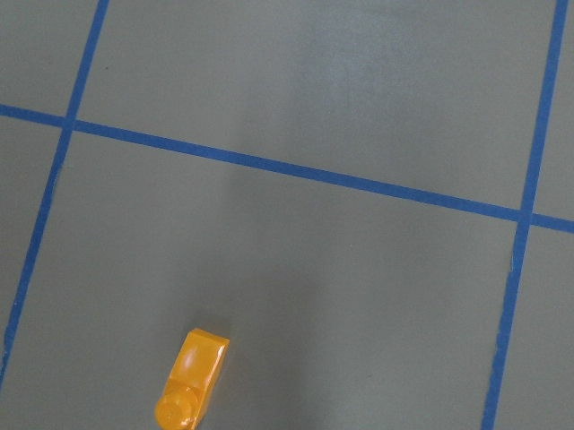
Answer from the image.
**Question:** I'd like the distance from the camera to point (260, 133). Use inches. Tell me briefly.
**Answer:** The distance between the lens and point (260, 133) is 14.2 inches.

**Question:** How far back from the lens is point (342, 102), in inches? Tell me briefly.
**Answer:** From where the picture was taken, point (342, 102) is about 14.1 inches away.

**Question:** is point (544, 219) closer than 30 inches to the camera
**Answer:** yes

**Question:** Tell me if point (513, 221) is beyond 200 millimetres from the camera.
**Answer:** yes

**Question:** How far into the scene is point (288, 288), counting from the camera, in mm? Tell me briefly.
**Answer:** Point (288, 288) sits 347 millimetres from the camera.

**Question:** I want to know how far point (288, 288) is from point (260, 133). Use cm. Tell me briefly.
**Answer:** The distance from point (288, 288) to point (260, 133) is 13.5 centimetres.

